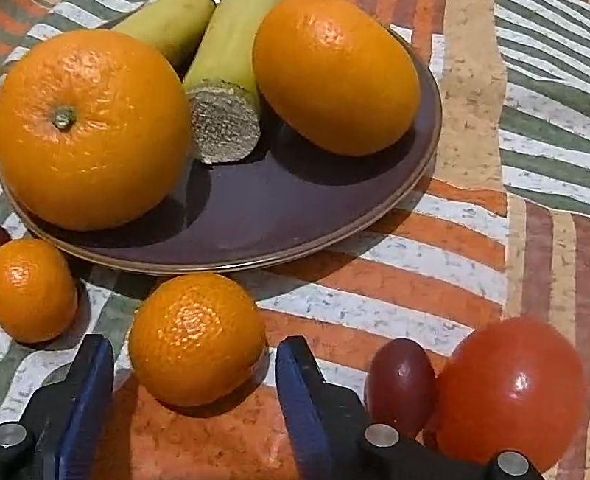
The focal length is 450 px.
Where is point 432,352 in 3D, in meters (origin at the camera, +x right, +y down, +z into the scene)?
(0.044, 0.034, 0.136)

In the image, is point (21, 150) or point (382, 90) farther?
point (382, 90)

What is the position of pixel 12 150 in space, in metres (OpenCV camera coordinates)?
(-0.080, -0.026, 0.111)

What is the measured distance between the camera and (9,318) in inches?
4.51

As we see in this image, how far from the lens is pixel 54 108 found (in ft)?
0.362

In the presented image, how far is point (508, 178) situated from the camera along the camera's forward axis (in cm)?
18.7

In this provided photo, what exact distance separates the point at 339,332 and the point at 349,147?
60mm

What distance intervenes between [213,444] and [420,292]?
80 millimetres

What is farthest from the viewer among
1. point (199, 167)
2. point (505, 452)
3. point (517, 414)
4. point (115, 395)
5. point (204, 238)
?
point (199, 167)

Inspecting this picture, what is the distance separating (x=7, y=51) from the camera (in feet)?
0.808

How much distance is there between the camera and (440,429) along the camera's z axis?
111 mm

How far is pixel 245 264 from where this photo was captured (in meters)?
0.129

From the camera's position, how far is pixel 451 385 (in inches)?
4.38

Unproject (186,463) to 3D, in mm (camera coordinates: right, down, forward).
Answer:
(-26, 60, 109)

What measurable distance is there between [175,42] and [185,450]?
0.171m

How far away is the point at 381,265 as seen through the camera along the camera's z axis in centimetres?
14.9

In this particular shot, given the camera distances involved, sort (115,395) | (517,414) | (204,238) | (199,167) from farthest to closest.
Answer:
(199,167), (204,238), (115,395), (517,414)

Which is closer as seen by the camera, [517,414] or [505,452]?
[505,452]

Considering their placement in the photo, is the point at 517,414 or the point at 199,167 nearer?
the point at 517,414

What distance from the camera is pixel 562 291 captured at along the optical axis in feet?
0.497

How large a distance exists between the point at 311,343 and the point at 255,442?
0.033 meters

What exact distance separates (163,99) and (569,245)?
159 millimetres

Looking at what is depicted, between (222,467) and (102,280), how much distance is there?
0.075m
